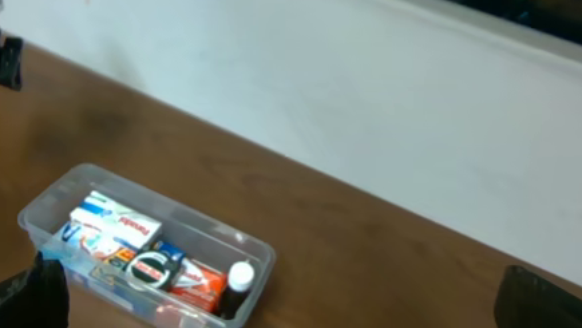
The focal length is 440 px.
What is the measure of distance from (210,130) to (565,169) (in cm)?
64.9

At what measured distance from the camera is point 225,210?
0.762 metres

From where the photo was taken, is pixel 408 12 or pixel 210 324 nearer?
pixel 210 324

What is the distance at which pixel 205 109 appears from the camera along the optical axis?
0.898 m

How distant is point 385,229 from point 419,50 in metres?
0.329

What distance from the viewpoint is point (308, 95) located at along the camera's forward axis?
2.579 ft

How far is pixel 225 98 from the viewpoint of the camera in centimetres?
86.3

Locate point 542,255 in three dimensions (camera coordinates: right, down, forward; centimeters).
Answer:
(44.7, 16.1, 78.8)

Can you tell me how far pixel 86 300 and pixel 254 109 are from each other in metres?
0.441

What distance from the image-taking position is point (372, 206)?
84.7 cm

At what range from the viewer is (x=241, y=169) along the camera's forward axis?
850mm

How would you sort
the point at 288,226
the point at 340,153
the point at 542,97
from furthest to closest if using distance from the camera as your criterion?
the point at 340,153 > the point at 288,226 > the point at 542,97

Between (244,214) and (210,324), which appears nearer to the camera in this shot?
(210,324)

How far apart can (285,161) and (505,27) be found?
46.2 cm

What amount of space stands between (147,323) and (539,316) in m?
0.585

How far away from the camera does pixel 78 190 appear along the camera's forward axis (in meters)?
0.629

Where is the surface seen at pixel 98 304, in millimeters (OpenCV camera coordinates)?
(-260, 189, 589)

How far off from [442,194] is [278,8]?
0.439 m

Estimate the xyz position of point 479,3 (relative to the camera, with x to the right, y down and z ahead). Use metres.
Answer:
(0.288, -0.245, 0.653)

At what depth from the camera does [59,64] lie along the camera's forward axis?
99.1cm

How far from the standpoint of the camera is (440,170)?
2.523 ft

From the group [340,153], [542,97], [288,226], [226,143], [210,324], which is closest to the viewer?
[210,324]

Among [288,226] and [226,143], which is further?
[226,143]
